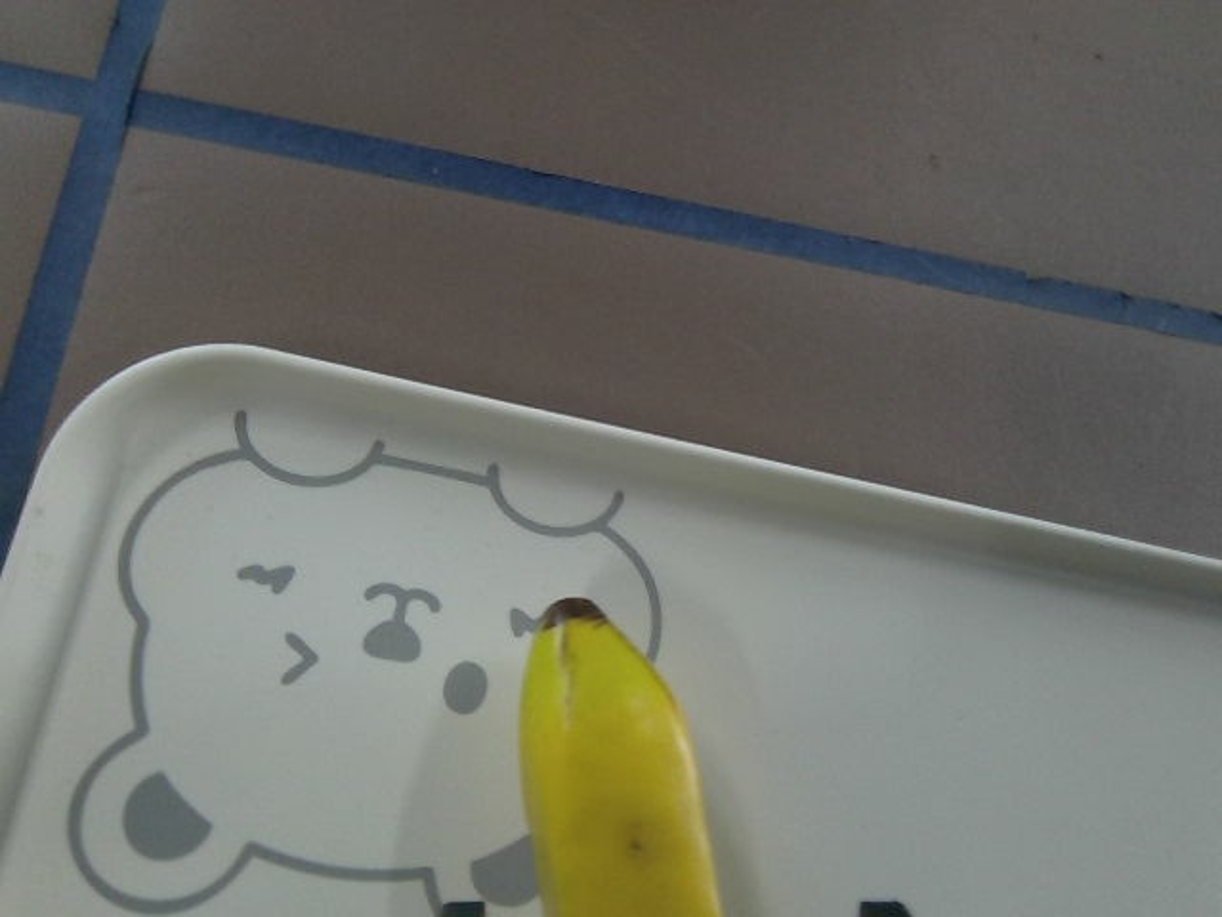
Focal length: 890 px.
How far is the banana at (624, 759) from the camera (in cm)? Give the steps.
Real size ≈ 3.2 cm
Endpoints: (521, 778), (692, 748)
Apparent size = √((692 − 521)² + (778 − 748)²) = 174 px
Depth = focal length × real size / apparent size = 890 × 3.2 / 174 = 16.4 cm
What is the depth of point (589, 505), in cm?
20.2
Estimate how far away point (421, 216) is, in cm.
21.1
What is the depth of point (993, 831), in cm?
20.4
